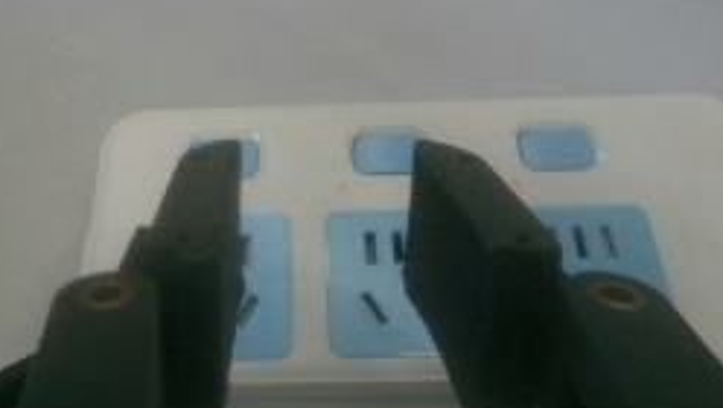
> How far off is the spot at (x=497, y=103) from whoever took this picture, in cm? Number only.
17.1
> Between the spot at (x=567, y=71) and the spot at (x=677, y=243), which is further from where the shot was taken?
spot at (x=567, y=71)
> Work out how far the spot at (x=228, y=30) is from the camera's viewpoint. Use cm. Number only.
20.9
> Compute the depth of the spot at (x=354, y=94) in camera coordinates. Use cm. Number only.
20.4
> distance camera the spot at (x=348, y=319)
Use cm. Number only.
14.5
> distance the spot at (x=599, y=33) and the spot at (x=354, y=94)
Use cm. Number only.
8.6
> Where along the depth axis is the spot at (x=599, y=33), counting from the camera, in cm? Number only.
22.1
